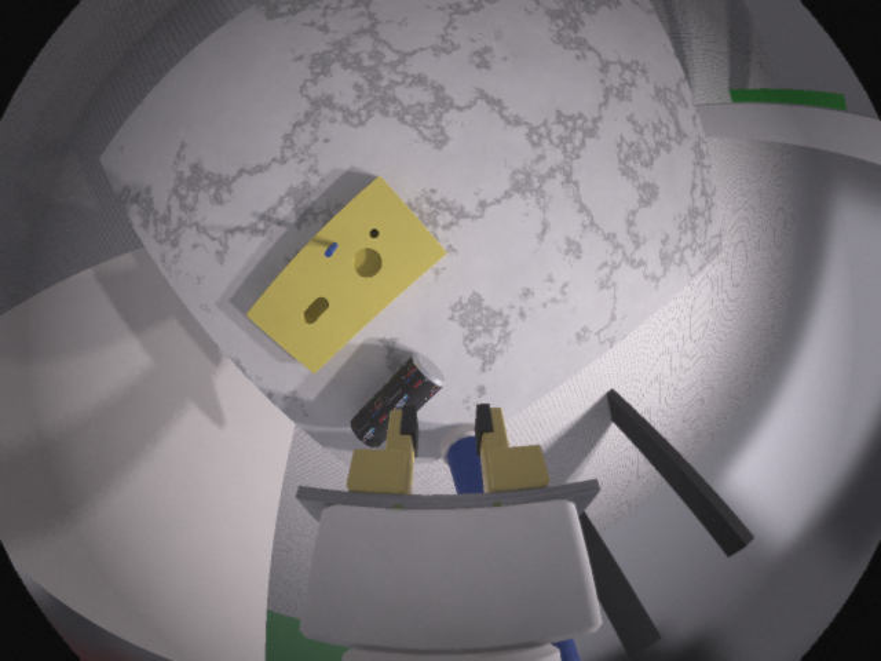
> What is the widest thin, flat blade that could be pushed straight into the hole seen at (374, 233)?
1 centimetre
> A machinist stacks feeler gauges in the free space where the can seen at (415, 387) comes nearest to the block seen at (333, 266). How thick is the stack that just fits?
7 centimetres
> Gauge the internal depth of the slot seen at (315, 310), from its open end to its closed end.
2 centimetres
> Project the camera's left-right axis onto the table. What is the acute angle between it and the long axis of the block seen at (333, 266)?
39 degrees
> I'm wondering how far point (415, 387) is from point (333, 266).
16 centimetres
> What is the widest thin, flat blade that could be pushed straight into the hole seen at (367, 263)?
3 centimetres
